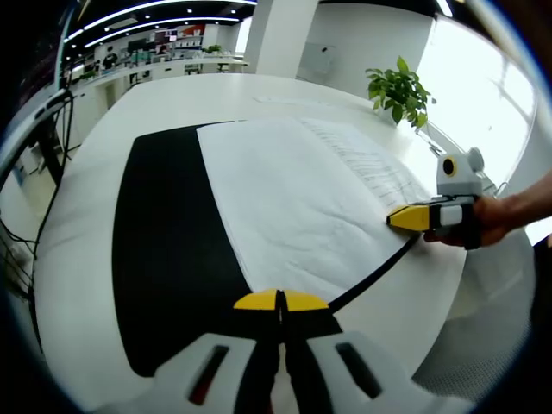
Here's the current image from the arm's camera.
Operator: Depth check: is the spot at (405, 305) in front of the spot at (380, 138) from the camera's point of view? (yes/no)
Robot: yes
Operator: Estimate depth: the spot at (354, 216).
Robot: about 184 millimeters
Operator: quick check: the spot at (398, 192) or the spot at (395, 242) closer to cam?
Robot: the spot at (395, 242)
Operator: Is the gap between the camera and the spot at (191, 196) smaller than 100 millimeters? (yes/no)
Robot: no
Operator: In the actual world, the spot at (395, 242) is how far from the spot at (376, 239)?
Robot: about 29 millimeters
Operator: What's the range from the camera to the spot at (376, 239)?
Robot: about 168 millimeters
